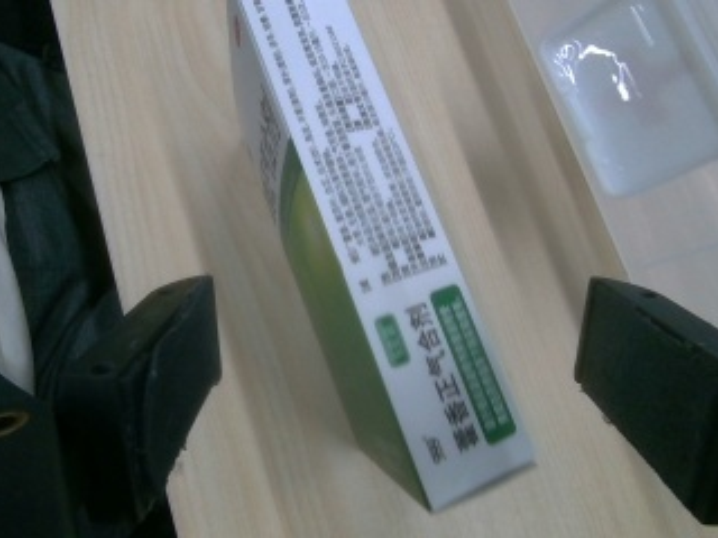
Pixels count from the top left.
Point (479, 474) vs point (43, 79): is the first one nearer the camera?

Yes.

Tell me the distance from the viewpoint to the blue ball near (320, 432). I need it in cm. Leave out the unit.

Not in the image.

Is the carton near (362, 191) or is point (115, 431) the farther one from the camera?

carton near (362, 191)

